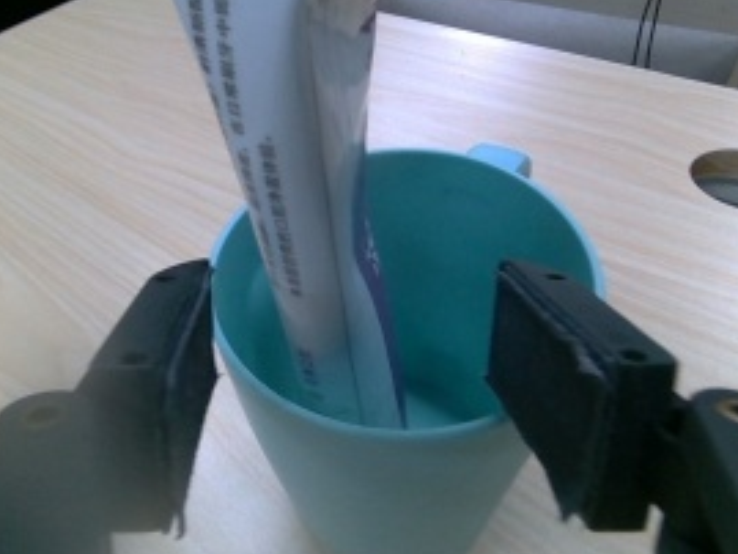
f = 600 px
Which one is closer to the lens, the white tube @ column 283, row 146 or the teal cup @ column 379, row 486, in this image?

white tube

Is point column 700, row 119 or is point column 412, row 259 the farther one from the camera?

point column 700, row 119

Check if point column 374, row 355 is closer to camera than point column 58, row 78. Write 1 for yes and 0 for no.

1

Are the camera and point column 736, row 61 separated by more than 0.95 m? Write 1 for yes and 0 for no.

1

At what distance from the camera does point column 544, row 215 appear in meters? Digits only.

0.155

